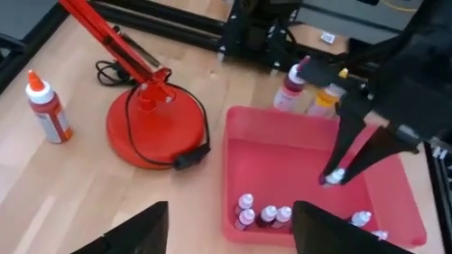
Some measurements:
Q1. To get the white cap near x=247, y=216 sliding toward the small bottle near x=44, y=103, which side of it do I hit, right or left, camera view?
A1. right

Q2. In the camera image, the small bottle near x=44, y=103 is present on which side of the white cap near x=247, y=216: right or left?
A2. left

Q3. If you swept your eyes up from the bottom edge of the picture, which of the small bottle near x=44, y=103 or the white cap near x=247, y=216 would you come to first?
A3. the white cap

